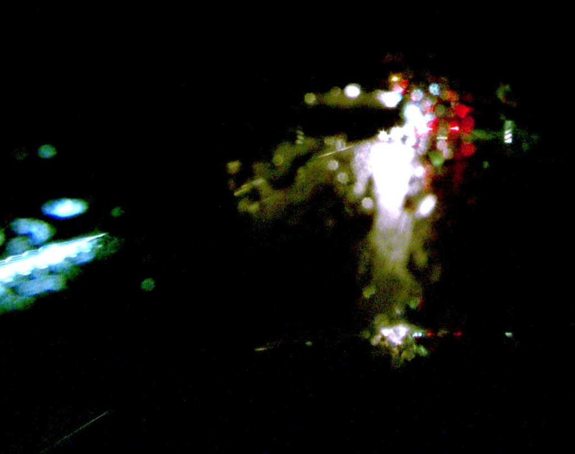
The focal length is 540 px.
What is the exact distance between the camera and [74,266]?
4815mm

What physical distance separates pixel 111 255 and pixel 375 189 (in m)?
7.66

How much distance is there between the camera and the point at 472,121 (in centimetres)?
2279

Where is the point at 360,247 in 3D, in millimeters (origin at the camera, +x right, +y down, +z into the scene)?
(899, 278, 6939)

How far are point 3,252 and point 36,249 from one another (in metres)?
0.20

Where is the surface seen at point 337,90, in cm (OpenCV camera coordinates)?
(213, -605, 2440)

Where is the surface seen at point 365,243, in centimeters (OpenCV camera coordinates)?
(97, 23, 698)

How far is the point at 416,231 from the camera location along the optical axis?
7379mm

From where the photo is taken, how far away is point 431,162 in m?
23.9

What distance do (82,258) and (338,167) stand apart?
2106 centimetres

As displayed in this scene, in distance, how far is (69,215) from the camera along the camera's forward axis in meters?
4.95

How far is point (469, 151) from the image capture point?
23.4m

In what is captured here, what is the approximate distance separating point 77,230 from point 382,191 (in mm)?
7783

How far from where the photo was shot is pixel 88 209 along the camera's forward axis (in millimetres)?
4677

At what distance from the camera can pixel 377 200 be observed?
1041cm

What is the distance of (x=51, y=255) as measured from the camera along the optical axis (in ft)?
15.8

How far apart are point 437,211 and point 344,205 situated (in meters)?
1.76
